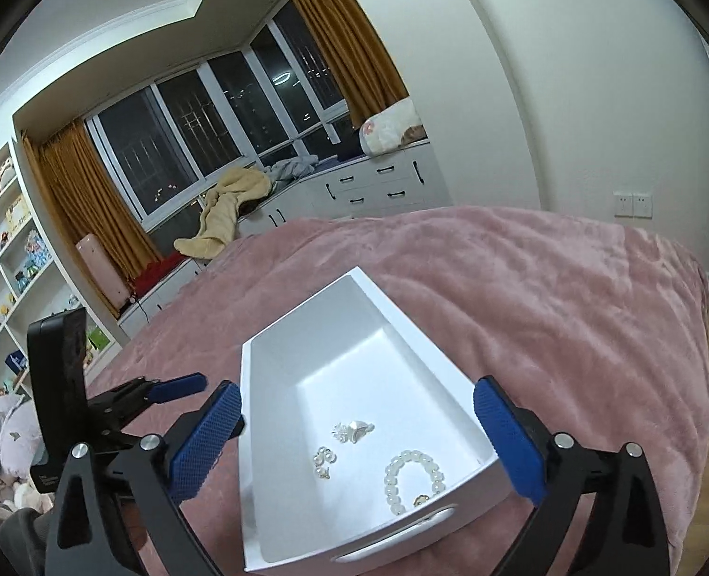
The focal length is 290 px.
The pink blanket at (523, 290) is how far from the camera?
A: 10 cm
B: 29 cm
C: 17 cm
B
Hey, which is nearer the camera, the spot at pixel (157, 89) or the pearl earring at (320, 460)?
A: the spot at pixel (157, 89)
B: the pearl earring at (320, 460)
B
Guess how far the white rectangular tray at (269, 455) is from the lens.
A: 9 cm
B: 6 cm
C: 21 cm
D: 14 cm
C
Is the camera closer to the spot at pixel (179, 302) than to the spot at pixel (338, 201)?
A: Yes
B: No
A
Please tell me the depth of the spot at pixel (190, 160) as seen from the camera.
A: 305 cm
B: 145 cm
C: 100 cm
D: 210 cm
D
